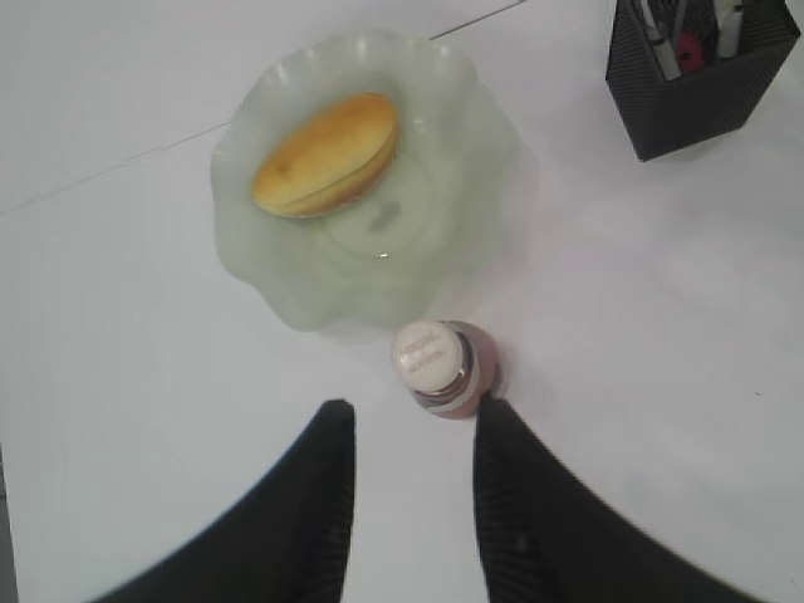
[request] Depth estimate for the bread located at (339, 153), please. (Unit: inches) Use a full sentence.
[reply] The bread located at (339, 153) is at a depth of 16.7 in.
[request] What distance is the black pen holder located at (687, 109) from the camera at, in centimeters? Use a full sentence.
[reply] Measured from the camera, the black pen holder located at (687, 109) is 37.3 cm away.
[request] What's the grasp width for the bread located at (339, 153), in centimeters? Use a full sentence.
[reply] The estimated width of the bread located at (339, 153) is 6.1 cm.
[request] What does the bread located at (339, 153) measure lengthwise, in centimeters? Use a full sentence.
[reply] Based on the photo, the length of the bread located at (339, 153) is estimated at 11.3 cm.
